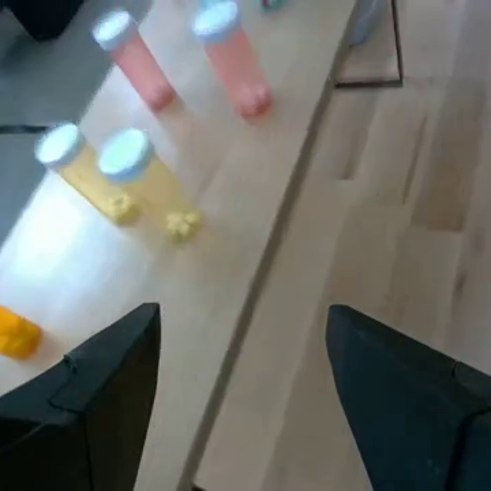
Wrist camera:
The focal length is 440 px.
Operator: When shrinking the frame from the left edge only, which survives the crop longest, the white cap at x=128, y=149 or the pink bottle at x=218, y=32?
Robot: the pink bottle
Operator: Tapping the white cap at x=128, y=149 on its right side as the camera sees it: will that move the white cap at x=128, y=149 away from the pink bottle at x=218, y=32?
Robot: yes
